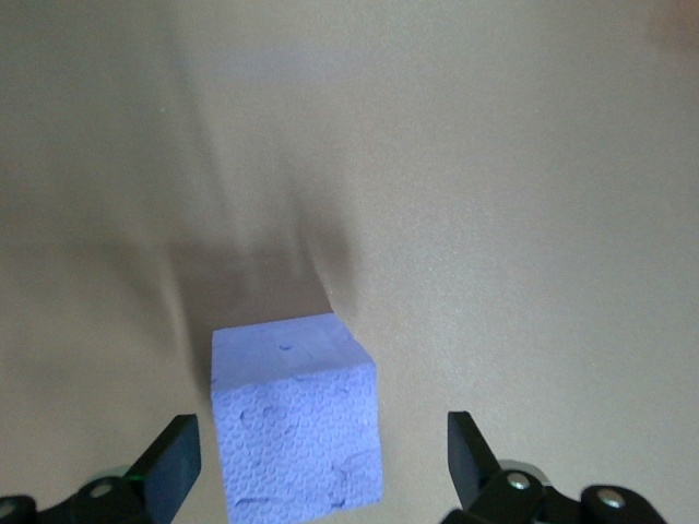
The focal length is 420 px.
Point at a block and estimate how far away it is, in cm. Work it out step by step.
Position in the image: (295, 403)
Edge pixels: (217, 432), (377, 409)
Span in the image = √((377 - 217)² + (432 - 409)²) = 162 px
Real span ≈ 5.8 cm
Depth = focal length × real span / span in the image = 420 × 5.8 / 162 = 15.0 cm
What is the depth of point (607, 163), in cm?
21.4
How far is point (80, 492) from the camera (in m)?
0.102
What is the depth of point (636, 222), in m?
0.223
